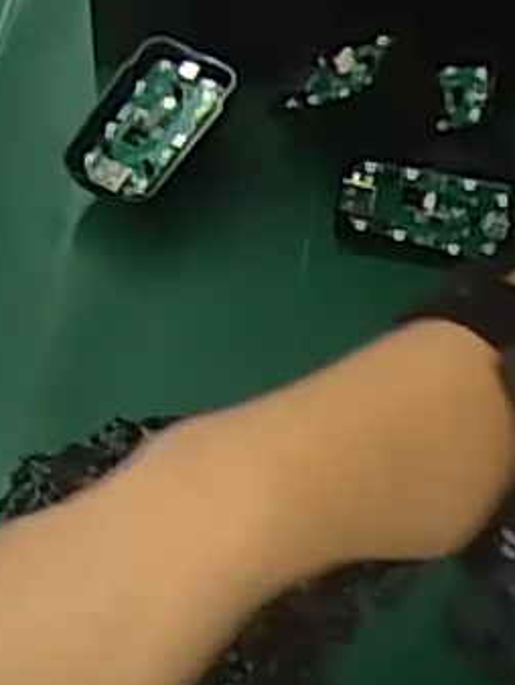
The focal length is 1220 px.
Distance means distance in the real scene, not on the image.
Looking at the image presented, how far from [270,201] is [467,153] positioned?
77 mm

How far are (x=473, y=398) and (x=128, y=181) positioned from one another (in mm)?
220

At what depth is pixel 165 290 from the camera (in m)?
0.469

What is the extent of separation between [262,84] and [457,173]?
0.111 m

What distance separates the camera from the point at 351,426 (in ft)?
0.927

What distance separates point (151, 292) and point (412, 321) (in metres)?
0.176

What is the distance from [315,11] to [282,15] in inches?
0.53

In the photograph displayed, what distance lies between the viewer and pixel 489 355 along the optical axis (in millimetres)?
295

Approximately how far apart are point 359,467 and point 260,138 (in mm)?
244

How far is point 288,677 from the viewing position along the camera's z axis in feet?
1.178

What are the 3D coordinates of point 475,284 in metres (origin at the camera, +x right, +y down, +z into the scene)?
(0.056, -0.014, 0.311)

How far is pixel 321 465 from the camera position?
27.4 centimetres

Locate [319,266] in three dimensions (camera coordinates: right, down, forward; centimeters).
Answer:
(2.4, -2.9, 47.0)

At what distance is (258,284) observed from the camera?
468 millimetres

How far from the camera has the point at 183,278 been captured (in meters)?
0.468

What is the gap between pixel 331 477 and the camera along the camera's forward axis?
27.4cm

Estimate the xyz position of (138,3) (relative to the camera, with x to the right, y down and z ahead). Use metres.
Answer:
(-0.048, -0.137, 0.511)

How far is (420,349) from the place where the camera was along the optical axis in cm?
30.3
